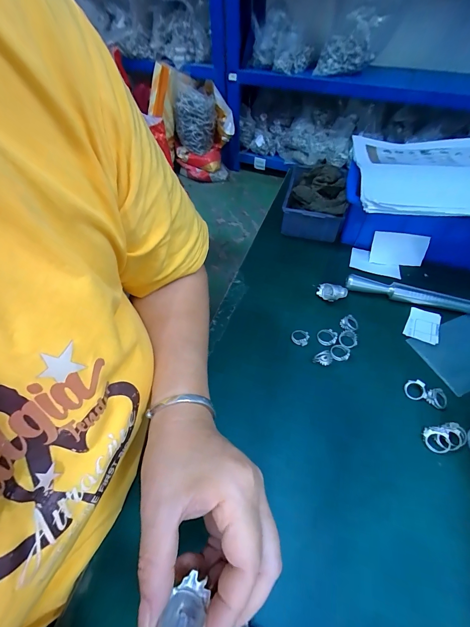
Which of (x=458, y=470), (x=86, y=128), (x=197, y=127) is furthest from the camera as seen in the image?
(x=197, y=127)

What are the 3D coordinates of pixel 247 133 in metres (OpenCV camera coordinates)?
(0.094, -1.388, 2.179)

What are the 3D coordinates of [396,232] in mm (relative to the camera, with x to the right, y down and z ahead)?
(232, -117, 407)

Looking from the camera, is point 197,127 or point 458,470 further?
point 197,127

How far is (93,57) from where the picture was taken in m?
0.142

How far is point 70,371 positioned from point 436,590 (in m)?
0.318

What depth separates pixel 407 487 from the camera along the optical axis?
0.873 ft

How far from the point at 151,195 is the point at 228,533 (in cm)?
20.1

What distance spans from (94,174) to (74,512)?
0.203 m

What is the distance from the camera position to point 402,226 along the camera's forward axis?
39.9 cm

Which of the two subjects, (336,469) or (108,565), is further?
(336,469)

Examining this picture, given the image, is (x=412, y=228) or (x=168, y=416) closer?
(x=168, y=416)

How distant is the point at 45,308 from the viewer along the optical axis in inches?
5.47

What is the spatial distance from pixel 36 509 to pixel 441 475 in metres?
0.334

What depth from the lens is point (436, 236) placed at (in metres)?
0.395

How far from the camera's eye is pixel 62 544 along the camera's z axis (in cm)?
17.3

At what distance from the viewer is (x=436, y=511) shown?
0.839 ft

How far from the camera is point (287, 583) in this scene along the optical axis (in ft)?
0.739

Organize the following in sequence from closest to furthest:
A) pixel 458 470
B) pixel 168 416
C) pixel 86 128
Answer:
1. pixel 86 128
2. pixel 168 416
3. pixel 458 470

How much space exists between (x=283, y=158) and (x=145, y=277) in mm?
2129

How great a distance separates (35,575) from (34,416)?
9.2cm

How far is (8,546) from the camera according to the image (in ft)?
0.501

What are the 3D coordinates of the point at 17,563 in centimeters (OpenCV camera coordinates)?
(-11.8, 13.6, 15.4)
